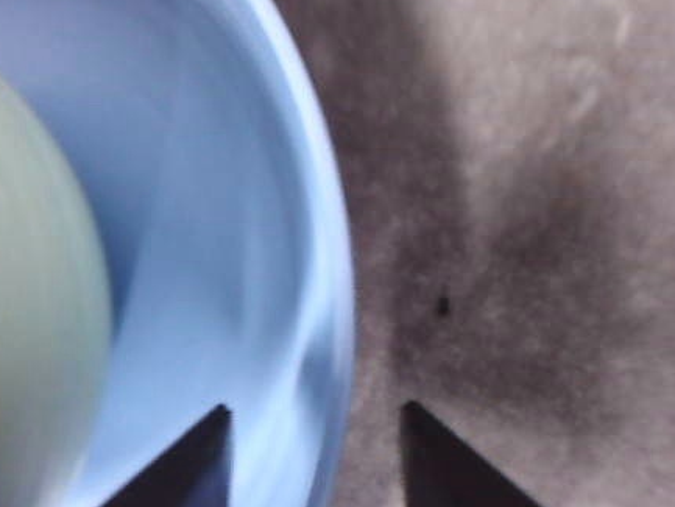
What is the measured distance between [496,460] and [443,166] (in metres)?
0.054

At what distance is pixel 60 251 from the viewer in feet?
0.377

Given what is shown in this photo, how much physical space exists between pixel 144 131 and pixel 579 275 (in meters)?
0.094

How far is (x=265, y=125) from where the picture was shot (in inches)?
5.56

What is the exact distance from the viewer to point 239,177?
0.475 feet

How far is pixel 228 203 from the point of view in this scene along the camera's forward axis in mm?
146

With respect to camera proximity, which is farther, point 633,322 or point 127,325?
point 127,325

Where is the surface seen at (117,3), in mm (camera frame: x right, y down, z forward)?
(-48, -54, 152)

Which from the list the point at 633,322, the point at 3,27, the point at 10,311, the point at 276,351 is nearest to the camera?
the point at 10,311

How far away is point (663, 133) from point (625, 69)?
0.040ft

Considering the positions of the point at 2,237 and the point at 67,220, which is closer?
the point at 2,237

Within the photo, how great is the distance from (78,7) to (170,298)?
68mm

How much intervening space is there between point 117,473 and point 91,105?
82mm

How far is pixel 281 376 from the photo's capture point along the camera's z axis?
0.453ft

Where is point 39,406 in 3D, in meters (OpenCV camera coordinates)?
(-0.043, 0.022, 0.101)

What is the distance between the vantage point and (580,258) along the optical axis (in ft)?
0.400

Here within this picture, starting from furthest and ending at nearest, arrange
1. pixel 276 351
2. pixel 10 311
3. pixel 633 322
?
1. pixel 276 351
2. pixel 633 322
3. pixel 10 311

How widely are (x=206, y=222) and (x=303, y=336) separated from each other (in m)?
0.033

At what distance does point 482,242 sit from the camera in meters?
0.128

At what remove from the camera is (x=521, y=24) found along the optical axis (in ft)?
0.407

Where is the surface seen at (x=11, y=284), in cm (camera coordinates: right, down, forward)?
(-4.4, 0.4, 9.5)

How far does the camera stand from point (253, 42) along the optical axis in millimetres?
140

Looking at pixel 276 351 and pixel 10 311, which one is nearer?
pixel 10 311
